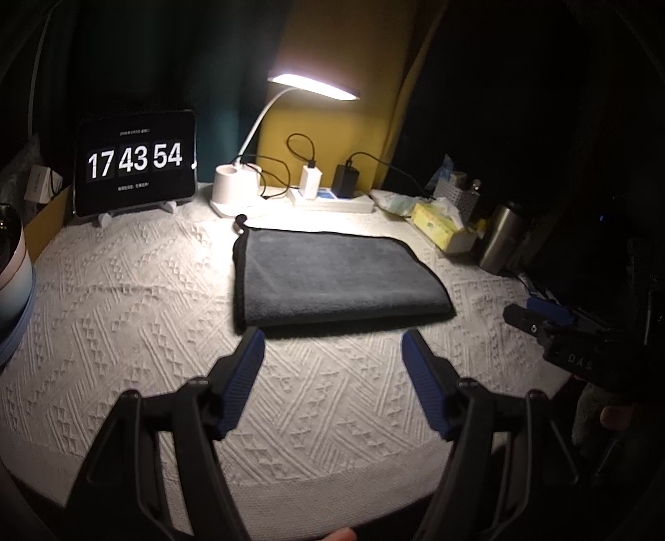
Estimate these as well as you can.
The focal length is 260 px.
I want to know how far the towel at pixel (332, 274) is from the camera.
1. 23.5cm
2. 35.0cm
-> 2.
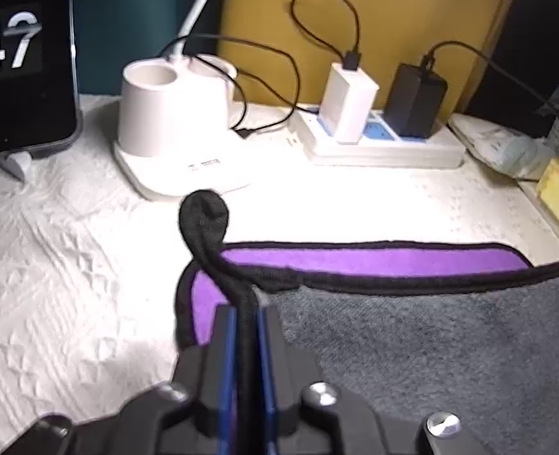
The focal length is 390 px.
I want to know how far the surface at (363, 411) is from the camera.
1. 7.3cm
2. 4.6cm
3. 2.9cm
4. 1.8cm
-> 1.
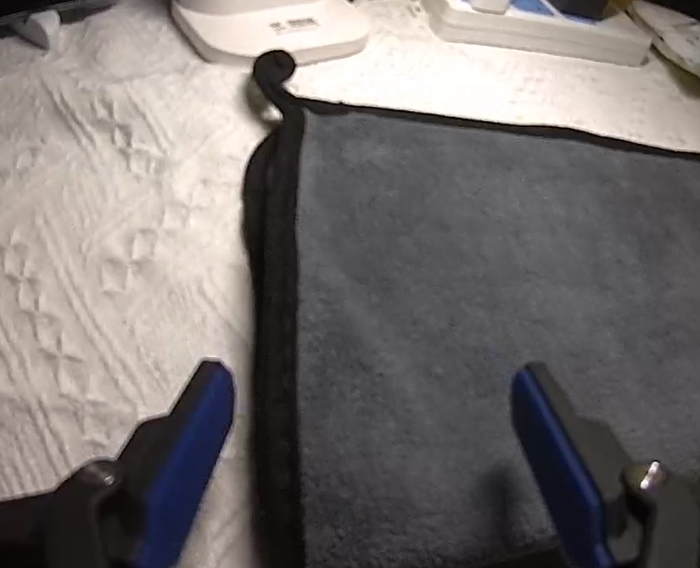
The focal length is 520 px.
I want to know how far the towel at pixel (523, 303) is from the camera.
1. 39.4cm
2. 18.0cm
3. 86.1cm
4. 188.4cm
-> 2.
